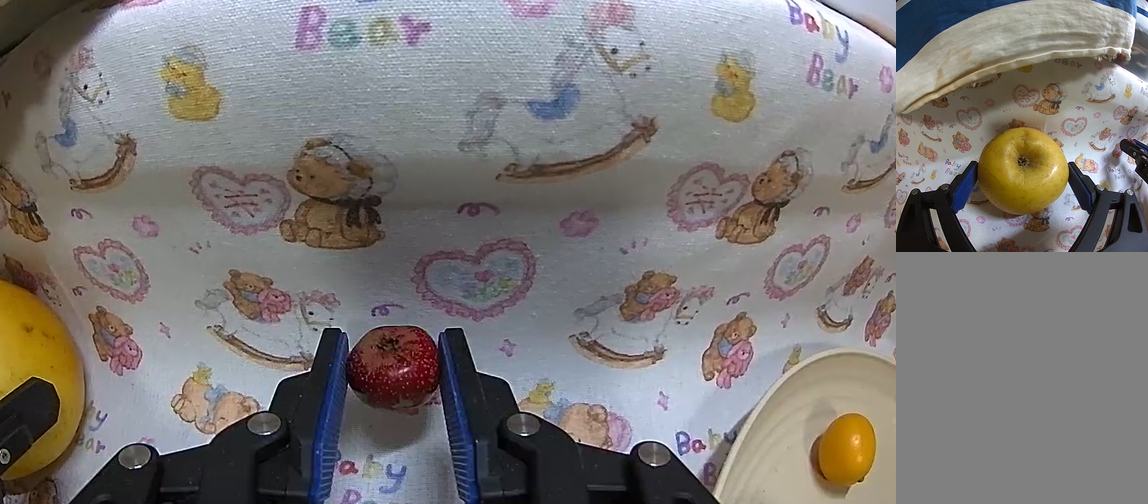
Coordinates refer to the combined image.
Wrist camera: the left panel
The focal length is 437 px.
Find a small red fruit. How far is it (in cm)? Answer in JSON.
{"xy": [393, 366], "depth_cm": 10.7}
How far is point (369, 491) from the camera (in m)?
0.13
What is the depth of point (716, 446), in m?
0.12
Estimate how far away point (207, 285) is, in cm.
13.8
